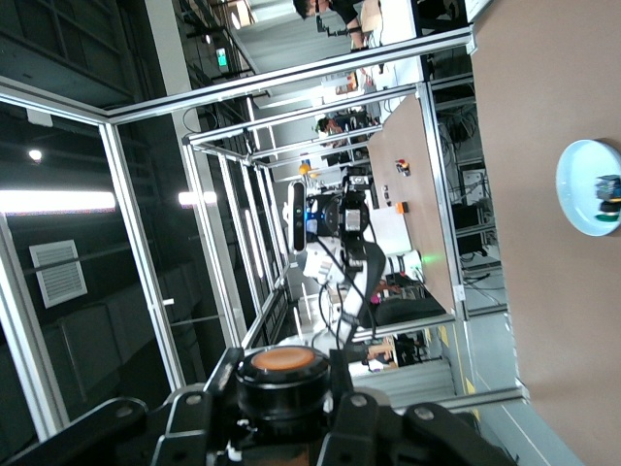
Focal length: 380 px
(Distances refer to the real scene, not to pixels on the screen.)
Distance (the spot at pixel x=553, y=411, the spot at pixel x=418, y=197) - 1.384 m.
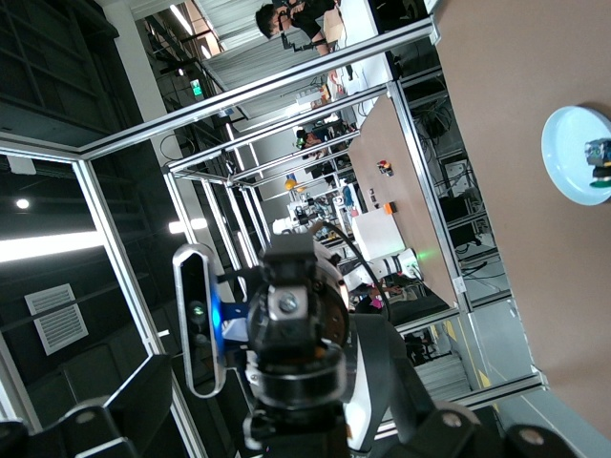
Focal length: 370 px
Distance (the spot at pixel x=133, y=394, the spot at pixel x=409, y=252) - 2.519 m.
